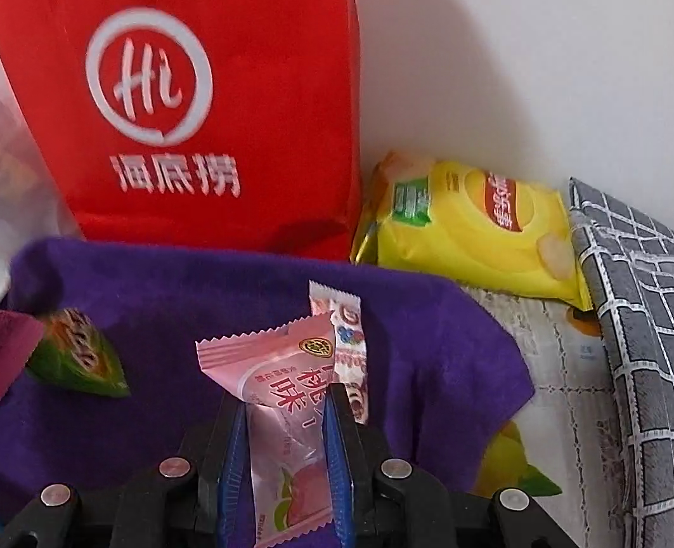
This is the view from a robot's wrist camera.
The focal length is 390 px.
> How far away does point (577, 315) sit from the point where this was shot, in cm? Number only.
25.8
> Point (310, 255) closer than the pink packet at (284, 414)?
no
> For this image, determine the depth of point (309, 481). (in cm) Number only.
10.3
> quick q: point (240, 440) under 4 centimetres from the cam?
no
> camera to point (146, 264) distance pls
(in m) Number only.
0.254
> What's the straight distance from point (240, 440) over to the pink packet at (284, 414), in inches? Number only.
0.7
